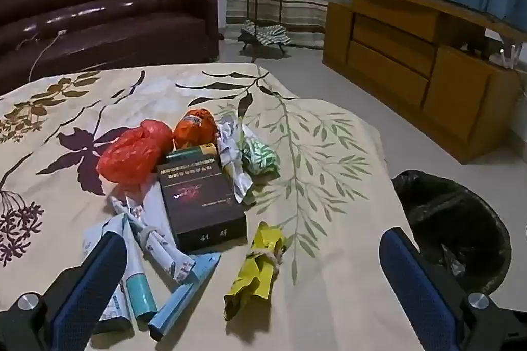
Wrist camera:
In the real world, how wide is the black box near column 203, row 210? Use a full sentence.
Edge to edge, the black box near column 203, row 210 spans 5.5 cm.
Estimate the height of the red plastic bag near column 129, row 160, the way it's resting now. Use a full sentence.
The red plastic bag near column 129, row 160 rises 4.2 cm from the work surface.
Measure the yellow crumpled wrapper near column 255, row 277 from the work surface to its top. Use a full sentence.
The yellow crumpled wrapper near column 255, row 277 rises 3.1 cm from the work surface.
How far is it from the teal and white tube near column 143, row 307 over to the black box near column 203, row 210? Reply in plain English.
Straight-line distance, the teal and white tube near column 143, row 307 to the black box near column 203, row 210: 8.9 cm.
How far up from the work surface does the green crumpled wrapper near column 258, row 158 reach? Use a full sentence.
The green crumpled wrapper near column 258, row 158 stands 2.4 cm high.
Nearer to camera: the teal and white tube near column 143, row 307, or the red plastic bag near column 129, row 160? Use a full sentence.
Looking at the teal and white tube near column 143, row 307 and the red plastic bag near column 129, row 160, the camera sits closer to the teal and white tube.
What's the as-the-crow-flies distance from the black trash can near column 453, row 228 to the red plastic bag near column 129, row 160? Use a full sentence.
The straight-line distance between the black trash can near column 453, row 228 and the red plastic bag near column 129, row 160 is 49.8 cm.
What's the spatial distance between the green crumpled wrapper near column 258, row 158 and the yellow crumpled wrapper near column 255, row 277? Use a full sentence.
Measured in 3D, the distance from the green crumpled wrapper near column 258, row 158 to the yellow crumpled wrapper near column 255, row 277 is 12.8 cm.
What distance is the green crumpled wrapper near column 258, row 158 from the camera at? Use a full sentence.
The green crumpled wrapper near column 258, row 158 lies at roughly 28.8 cm from the camera.
